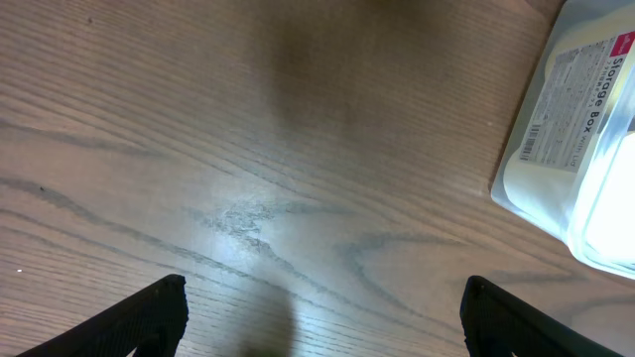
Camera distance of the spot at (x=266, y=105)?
around 23.8 cm
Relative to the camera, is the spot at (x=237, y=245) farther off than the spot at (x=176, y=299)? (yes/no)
yes
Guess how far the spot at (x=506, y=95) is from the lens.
around 24.8 cm
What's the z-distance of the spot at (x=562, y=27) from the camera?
around 22.9 cm
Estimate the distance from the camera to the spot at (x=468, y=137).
around 25.2 cm
